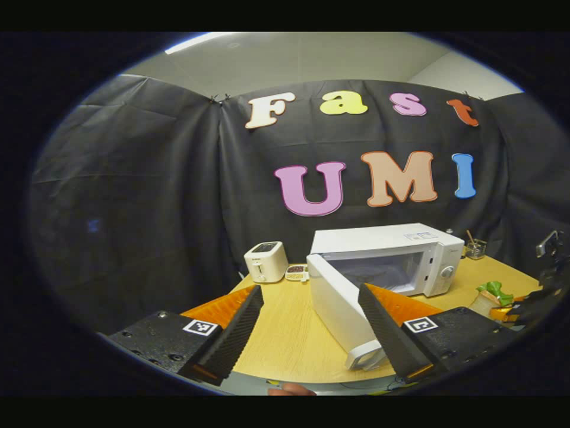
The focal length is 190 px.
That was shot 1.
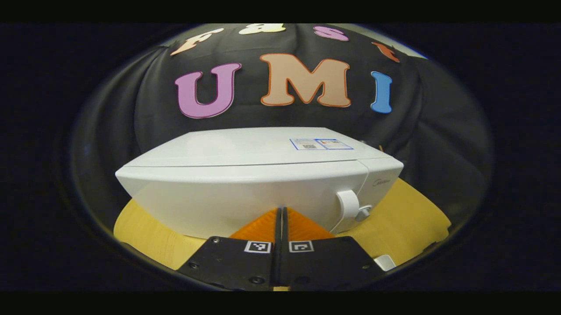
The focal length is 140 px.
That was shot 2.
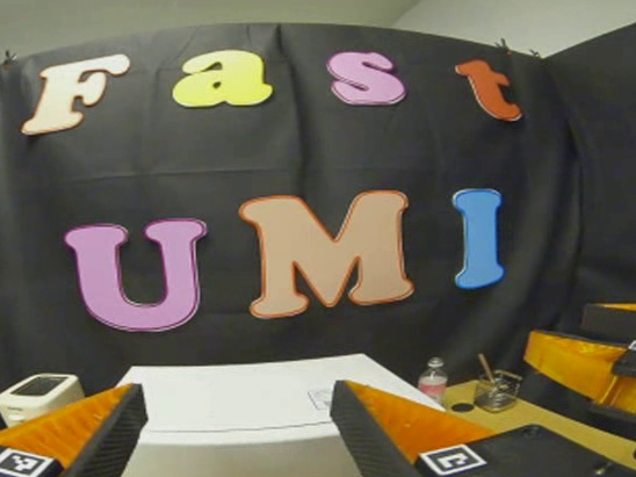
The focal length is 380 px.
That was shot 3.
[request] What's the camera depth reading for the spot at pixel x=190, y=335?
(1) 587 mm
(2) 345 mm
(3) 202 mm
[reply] 1
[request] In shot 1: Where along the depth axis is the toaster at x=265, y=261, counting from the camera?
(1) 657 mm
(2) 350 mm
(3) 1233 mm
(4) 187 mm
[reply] 1
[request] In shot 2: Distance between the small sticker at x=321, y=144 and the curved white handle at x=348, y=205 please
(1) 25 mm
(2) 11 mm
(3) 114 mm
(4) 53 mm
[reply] 3
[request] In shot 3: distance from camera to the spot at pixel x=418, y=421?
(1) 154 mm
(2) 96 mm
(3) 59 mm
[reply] 2
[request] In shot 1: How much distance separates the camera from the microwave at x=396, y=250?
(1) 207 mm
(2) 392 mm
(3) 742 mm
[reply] 2
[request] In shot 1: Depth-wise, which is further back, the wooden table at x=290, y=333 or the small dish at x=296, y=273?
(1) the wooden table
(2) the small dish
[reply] 2
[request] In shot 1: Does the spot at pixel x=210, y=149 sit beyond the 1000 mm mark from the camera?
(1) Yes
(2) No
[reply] 2
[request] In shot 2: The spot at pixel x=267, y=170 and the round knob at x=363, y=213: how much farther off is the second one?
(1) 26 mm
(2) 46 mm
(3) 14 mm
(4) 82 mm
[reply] 2
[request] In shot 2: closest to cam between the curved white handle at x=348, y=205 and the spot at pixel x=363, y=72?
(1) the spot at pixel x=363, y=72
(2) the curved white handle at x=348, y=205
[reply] 2
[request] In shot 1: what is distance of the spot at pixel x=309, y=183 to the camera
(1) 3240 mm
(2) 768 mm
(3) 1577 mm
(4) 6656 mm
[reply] 2
